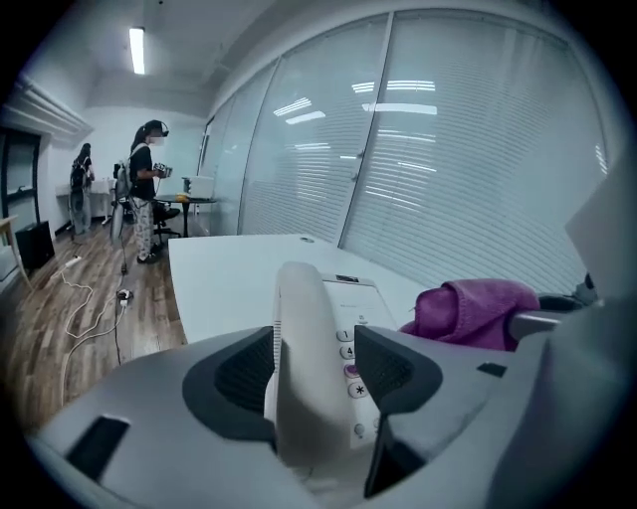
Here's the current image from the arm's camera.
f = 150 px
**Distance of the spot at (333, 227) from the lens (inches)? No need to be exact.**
28 in

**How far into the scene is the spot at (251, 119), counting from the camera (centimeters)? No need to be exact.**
112 cm

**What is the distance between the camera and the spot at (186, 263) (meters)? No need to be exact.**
0.27 m

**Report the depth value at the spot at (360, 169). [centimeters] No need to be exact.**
59 cm

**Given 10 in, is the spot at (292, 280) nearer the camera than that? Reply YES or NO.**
YES

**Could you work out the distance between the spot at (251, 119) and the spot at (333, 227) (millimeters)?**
1446 mm

